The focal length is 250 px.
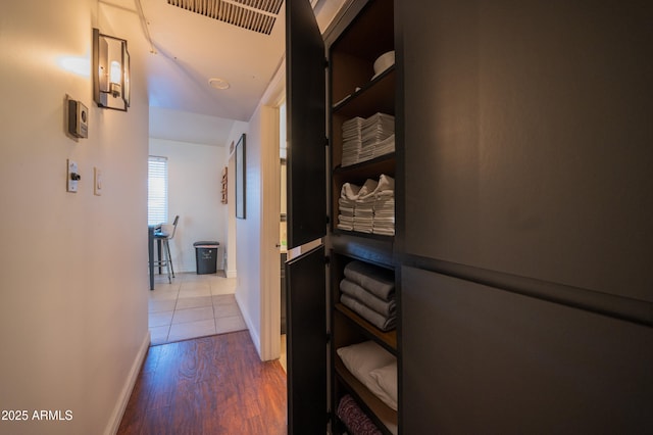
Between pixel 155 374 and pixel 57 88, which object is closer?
pixel 57 88

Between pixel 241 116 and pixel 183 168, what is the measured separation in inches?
118

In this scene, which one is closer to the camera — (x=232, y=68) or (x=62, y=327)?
(x=62, y=327)

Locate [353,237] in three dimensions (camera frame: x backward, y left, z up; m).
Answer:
(-1.05, -0.11, -0.08)

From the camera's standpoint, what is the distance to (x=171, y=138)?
182 inches

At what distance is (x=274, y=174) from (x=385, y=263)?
150 centimetres

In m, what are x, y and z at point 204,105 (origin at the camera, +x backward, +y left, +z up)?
(-2.35, 1.16, 1.06)

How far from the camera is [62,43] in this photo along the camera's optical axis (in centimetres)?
91

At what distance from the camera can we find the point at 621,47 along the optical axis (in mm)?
382

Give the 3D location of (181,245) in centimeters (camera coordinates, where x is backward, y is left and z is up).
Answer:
(-492, 288, -56)

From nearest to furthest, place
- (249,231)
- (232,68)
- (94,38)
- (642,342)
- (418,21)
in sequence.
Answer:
1. (642,342)
2. (418,21)
3. (94,38)
4. (232,68)
5. (249,231)

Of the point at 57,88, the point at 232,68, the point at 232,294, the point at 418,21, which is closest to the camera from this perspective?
the point at 418,21

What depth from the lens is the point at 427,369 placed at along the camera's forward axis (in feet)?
2.32

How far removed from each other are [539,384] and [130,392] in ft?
7.41

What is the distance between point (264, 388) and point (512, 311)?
6.04 ft

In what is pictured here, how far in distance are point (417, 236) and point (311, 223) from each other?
432 mm

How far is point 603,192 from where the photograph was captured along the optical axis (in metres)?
0.40

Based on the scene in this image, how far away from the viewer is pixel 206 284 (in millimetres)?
4199

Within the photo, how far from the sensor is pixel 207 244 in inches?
190

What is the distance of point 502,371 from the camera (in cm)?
53

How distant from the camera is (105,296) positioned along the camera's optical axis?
51.6 inches

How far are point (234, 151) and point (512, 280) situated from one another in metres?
4.01

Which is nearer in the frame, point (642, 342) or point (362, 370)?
point (642, 342)
